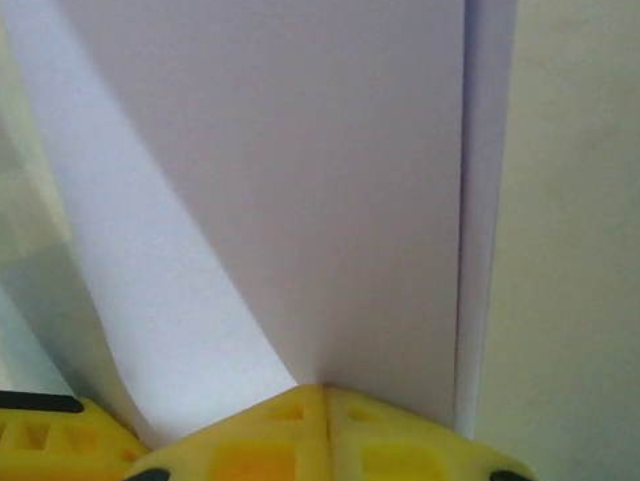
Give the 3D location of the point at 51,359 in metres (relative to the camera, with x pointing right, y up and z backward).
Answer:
(-0.095, -0.042, -0.186)

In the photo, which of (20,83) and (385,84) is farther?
(20,83)

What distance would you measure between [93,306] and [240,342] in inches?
2.35

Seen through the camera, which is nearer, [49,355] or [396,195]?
[396,195]

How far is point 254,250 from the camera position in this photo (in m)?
0.09

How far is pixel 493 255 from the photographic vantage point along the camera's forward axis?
6.2cm

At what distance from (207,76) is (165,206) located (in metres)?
0.03

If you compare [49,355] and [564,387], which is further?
[49,355]

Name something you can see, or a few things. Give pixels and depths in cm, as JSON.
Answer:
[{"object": "sheet", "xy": [300, 145], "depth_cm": 7.4}]

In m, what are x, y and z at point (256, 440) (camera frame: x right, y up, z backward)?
(-0.009, -0.027, -0.072)

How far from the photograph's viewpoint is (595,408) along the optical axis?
0.06m

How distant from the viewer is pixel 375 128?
0.07m

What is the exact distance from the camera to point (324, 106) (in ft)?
0.23

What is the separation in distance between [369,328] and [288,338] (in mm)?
18

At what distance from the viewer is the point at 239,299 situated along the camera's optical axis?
96 mm

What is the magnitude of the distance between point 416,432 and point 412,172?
3.6 centimetres

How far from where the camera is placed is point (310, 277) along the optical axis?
0.271ft

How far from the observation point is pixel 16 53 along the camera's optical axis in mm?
111
